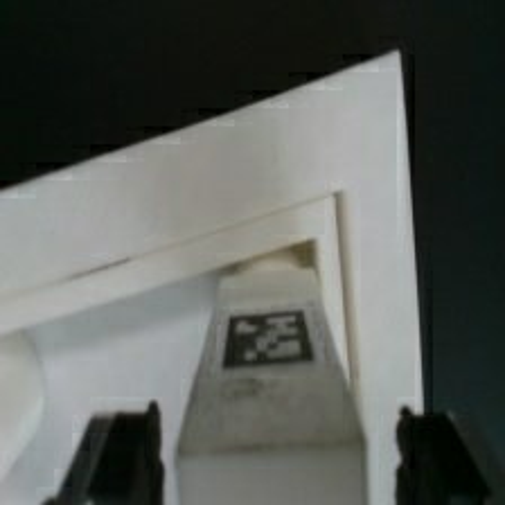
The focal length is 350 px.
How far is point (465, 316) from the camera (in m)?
0.145
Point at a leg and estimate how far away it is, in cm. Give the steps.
Pixel: (276, 350)
Endpoints: (192, 386), (348, 386)
Apparent size = 348 − 192 = 156 px
True size ≈ 3.0 cm
Depth = focal length × true size ÷ apparent size = 350 × 3.0 ÷ 156 = 6.7 cm
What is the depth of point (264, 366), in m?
0.073
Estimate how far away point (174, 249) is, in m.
0.118
